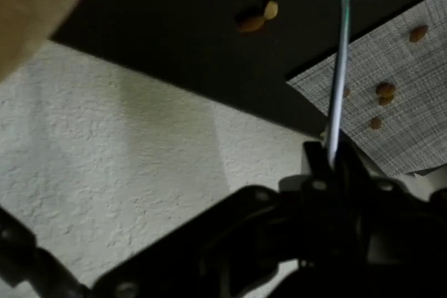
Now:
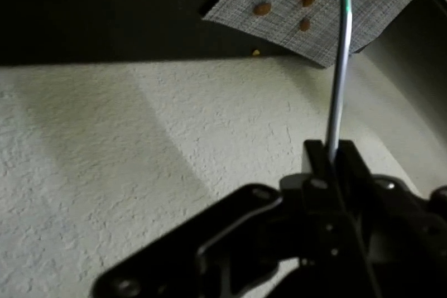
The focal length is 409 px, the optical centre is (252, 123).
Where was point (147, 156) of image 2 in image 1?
[199, 176]
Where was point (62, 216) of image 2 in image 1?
[115, 189]
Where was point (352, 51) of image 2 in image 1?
[417, 169]
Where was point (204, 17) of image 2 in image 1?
[288, 81]
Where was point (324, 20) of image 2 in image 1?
[395, 126]
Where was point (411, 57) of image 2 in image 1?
out of view
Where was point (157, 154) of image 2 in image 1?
[208, 178]
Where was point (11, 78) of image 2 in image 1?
[121, 75]
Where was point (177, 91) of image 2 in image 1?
[244, 138]
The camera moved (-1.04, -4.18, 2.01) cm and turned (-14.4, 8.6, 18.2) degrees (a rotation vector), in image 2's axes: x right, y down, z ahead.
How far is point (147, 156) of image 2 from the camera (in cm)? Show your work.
In image 1: (199, 176)
Lens distortion: small
Without the rotation = (199, 176) rotated by (14.4, -8.6, -18.2) degrees = (140, 98)
Disparity in y = 98 - 156 = -58 px
Pixels from centre = 98 - 123 = -25 px
Depth = (focal length · move down - pixels from centre · move ahead) / disparity = (409 · (-4.18) - (-25) · 2.01) / (-58) = (-1709.62 - (-50.25)) / (-58) = -1659.37 / (-58) = 28.6 cm
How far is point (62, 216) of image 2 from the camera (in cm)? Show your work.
In image 1: (115, 189)
Lens distortion: small
Without the rotation = (115, 189) rotated by (14.4, -8.6, -18.2) degrees = (60, 139)
Disparity in y = 139 - 216 = -77 px
Pixels from centre = 139 - 123 = 16 px
Depth = (focal length · move down - pixels from centre · move ahead) / disparity = (409 · (-4.18) - 16 · 2.01) / (-77) = (-1709.62 - 32.16) / (-77) = -1741.78 / (-77) = 22.6 cm
